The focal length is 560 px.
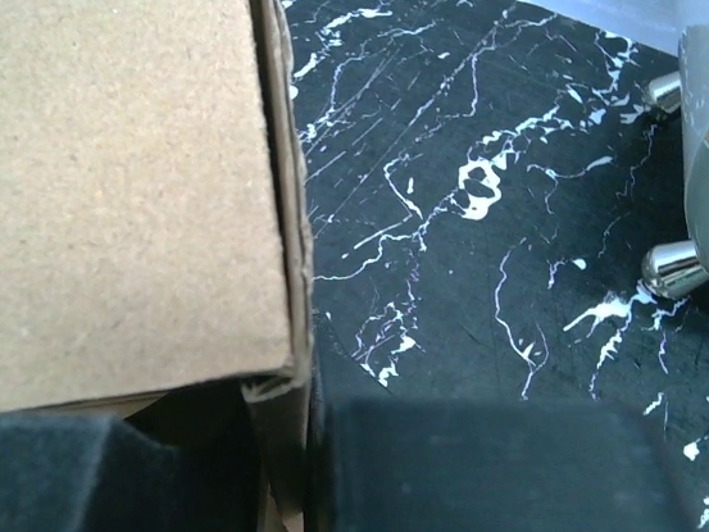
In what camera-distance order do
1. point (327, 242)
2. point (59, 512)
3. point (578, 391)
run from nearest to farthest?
point (59, 512)
point (578, 391)
point (327, 242)

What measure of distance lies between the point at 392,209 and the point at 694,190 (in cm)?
12.9

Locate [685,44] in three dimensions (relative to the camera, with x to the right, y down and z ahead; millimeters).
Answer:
(138, -93, 238)

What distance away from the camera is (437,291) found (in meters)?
0.26

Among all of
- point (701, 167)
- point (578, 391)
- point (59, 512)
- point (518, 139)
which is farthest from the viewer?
point (518, 139)

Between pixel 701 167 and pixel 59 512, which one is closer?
pixel 59 512

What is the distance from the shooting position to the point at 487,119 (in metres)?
0.32

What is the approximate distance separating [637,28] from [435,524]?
0.44m

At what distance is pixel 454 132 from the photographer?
0.32 meters

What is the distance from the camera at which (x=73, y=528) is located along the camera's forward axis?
33 mm

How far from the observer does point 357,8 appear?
0.38 meters

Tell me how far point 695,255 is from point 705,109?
0.258ft

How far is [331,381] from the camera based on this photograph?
0.09 m

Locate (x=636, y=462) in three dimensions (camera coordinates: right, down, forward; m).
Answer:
(0.016, 0.011, 0.033)

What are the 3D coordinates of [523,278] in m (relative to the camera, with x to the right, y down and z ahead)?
(0.079, 0.006, 0.266)

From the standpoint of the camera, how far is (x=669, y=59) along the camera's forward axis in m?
0.37

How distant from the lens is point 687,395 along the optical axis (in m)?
0.24

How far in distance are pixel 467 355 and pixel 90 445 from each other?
21.8cm

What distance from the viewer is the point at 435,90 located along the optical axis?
1.097 ft

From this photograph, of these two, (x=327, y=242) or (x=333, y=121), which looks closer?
(x=327, y=242)

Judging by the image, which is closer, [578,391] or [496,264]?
[578,391]

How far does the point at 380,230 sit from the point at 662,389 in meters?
0.14

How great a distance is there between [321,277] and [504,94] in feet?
0.56
